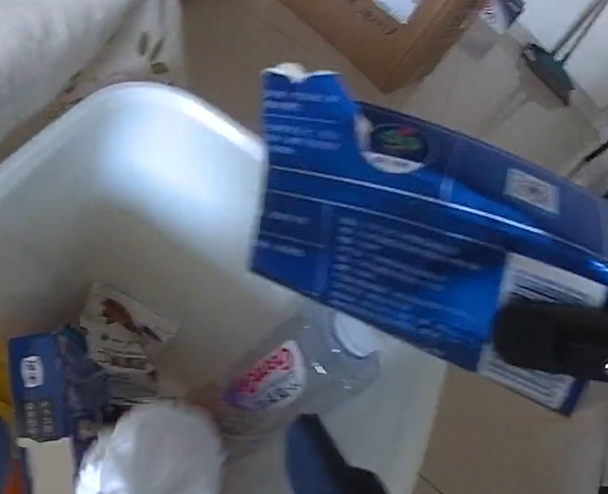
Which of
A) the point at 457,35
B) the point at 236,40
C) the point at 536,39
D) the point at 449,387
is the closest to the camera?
the point at 449,387

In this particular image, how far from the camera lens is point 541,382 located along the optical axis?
13.7cm

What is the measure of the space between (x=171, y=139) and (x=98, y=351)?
0.205 meters

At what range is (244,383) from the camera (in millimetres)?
288

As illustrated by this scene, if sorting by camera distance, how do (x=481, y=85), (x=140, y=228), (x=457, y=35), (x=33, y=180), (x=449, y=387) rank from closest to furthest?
(x=33, y=180), (x=140, y=228), (x=449, y=387), (x=457, y=35), (x=481, y=85)

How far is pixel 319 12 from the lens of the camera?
3.171ft

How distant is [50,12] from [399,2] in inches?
33.38

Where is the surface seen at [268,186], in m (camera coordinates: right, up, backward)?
(-0.011, 0.020, -0.164)

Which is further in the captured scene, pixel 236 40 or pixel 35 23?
pixel 236 40

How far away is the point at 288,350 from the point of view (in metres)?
0.265

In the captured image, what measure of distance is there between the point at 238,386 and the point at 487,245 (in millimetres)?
200

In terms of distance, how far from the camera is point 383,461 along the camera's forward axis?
215 millimetres

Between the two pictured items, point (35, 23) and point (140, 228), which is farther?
point (140, 228)

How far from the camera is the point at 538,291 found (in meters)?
0.128

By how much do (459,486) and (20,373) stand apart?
22.71 inches

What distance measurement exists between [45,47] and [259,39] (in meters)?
0.746

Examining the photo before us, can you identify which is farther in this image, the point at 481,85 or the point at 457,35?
the point at 481,85

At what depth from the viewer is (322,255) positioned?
16.0cm

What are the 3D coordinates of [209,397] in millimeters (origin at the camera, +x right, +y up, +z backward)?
(-62, -102, -323)

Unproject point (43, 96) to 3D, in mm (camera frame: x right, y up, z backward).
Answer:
(-104, 66, -180)

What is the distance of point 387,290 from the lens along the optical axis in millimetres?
153

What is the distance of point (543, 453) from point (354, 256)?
760mm

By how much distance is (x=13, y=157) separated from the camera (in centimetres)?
17.6
